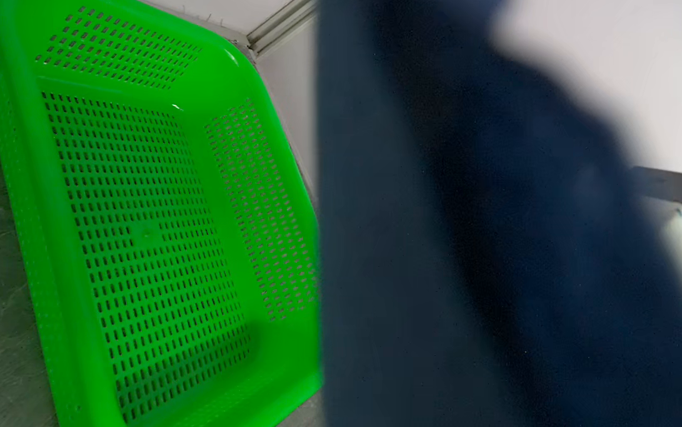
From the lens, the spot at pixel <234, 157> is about 54.0 centimetres away.
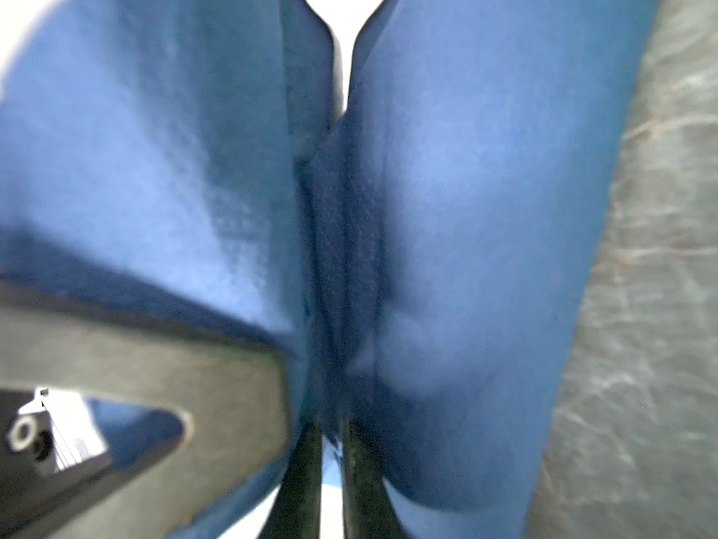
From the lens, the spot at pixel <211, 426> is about 4.9 centimetres away.
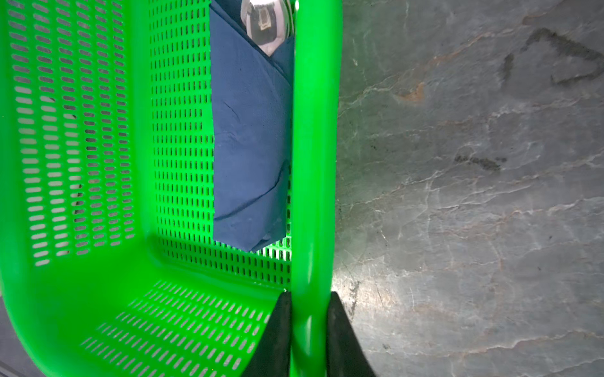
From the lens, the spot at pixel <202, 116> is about 20.6 centimetres away.
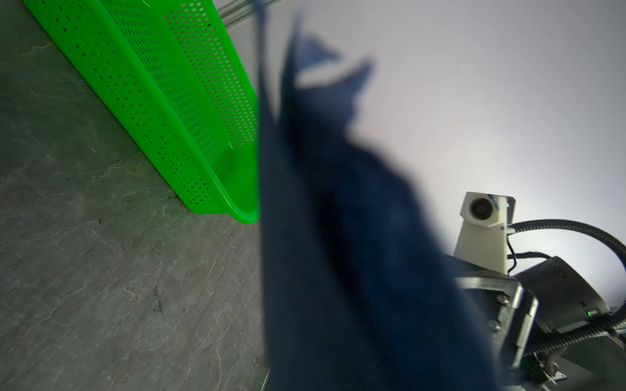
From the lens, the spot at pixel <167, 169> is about 29.5 centimetres away.
